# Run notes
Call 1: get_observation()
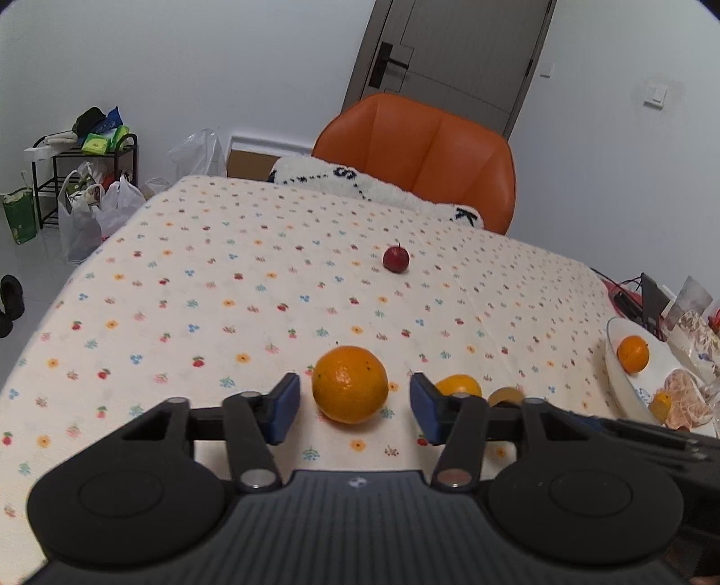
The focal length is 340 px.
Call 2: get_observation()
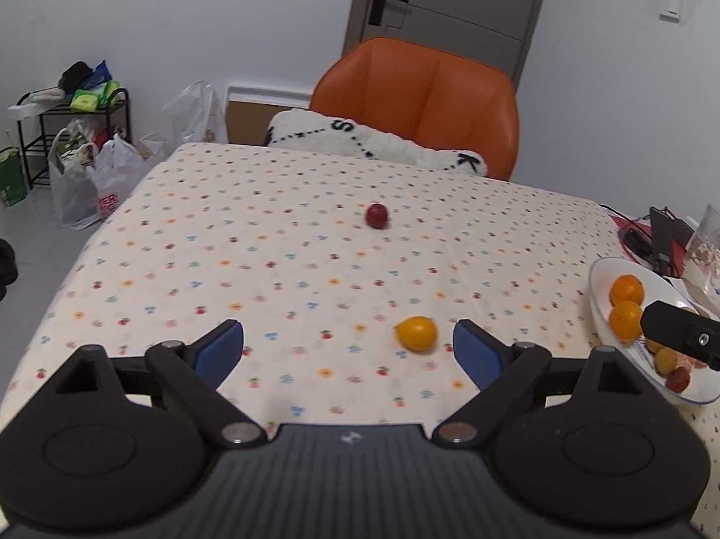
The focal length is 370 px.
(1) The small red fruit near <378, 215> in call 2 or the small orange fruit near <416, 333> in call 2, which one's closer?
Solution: The small orange fruit is closer.
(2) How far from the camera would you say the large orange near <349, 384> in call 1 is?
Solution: Around 149 mm.
